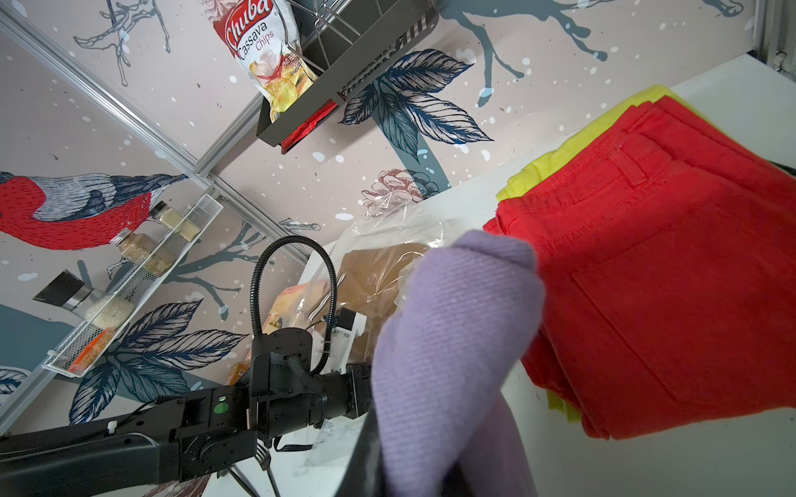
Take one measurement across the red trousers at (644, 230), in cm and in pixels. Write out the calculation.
True span ≈ 28.1 cm
Opposite edges: (623, 114), (680, 425)
Span in the image = sqrt((680 - 623)^2 + (425 - 114)^2) = 316 px
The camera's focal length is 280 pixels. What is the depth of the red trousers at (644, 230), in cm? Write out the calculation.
Depth = focal length * true span / span in the image = 280 * 28.1 / 316 = 24.9 cm
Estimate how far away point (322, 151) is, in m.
0.776
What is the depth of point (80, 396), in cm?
57.7
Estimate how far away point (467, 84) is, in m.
0.601
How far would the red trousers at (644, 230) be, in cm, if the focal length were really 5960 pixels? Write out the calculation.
Depth = focal length * true span / span in the image = 5960 * 28.1 / 316 = 530.0 cm
